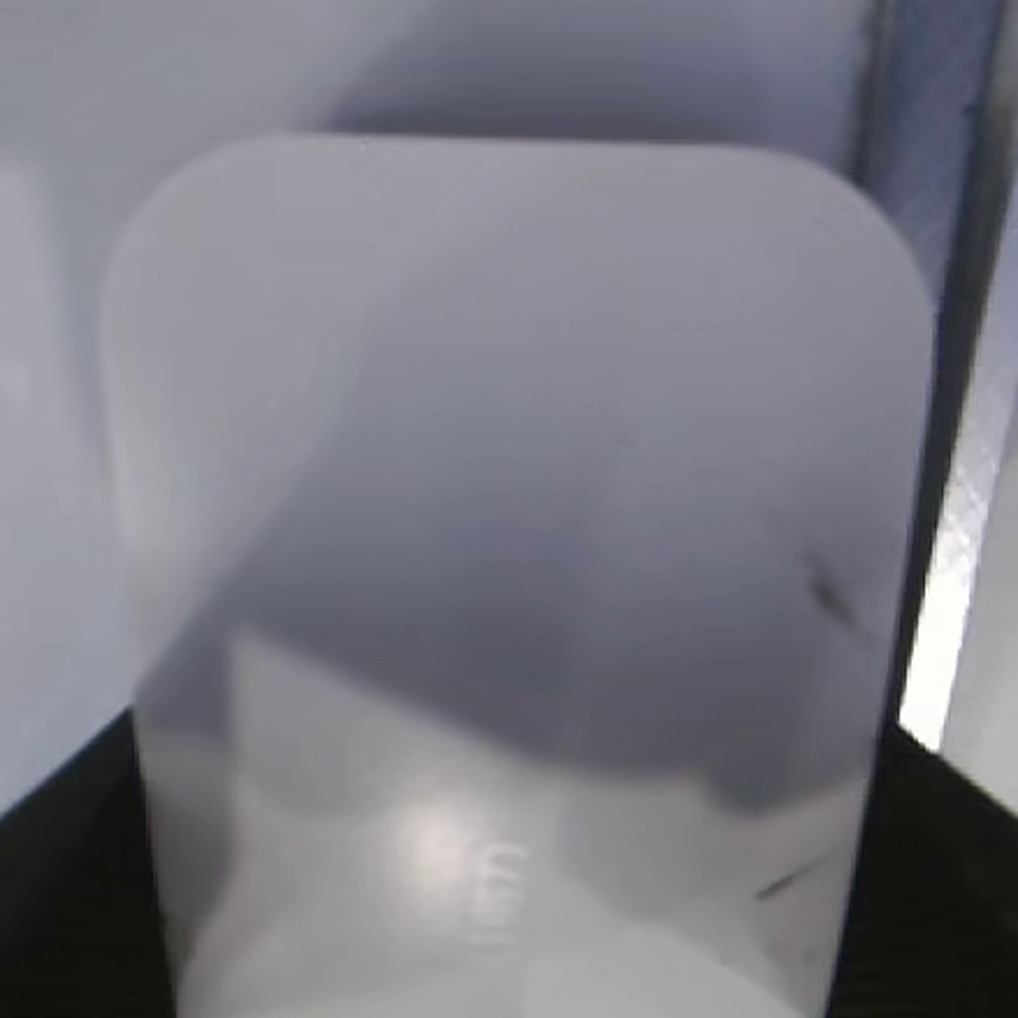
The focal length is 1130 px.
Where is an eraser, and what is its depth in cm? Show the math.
Pixel: (522, 536)
Opposite edges: (140, 623), (893, 623)
Span in pixels = 893 - 140 = 753 px
Physical span ≈ 6.1 cm
Distance from the camera = focal length × physical span / span in pixels = 1130 × 6.1 / 753 = 9.2 cm
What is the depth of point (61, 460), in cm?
12.3
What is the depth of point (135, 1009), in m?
0.094
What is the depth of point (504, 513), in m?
0.089
